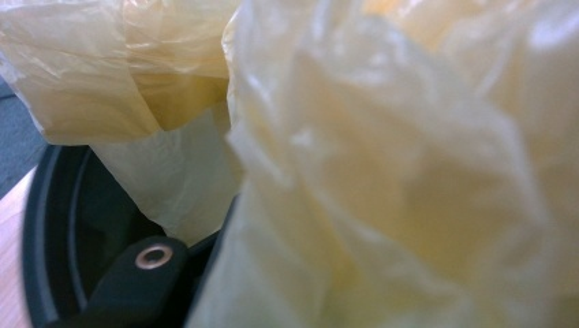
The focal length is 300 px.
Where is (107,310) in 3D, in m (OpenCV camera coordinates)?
(-0.031, 0.025, 0.050)

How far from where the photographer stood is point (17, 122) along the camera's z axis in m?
1.22

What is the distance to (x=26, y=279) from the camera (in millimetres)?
104

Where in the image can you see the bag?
(383, 170)

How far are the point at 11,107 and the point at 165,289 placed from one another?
1700mm

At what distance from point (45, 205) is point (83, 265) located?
0.03 m

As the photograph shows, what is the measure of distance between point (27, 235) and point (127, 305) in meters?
0.09

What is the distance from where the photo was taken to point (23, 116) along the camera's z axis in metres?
1.24

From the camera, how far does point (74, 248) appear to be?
12.1cm

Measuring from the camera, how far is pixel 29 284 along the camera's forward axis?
0.10 m

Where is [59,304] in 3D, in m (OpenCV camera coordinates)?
(-0.081, 0.049, 0.103)

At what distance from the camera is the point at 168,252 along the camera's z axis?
0.06m

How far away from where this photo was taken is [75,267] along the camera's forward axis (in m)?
0.11

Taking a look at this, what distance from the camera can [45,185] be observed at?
12.3 cm
